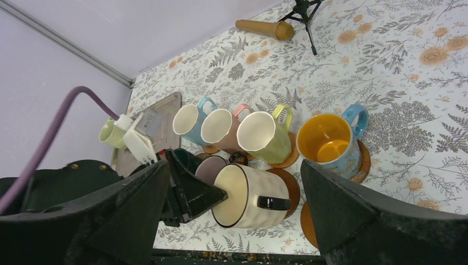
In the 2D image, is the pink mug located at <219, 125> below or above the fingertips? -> Above
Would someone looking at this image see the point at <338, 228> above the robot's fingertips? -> No
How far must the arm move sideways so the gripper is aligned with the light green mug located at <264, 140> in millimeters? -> Right by 52 mm
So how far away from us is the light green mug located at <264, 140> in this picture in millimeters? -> About 446 mm
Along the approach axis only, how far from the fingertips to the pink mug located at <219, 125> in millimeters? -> About 272 mm
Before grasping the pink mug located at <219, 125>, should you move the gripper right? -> No
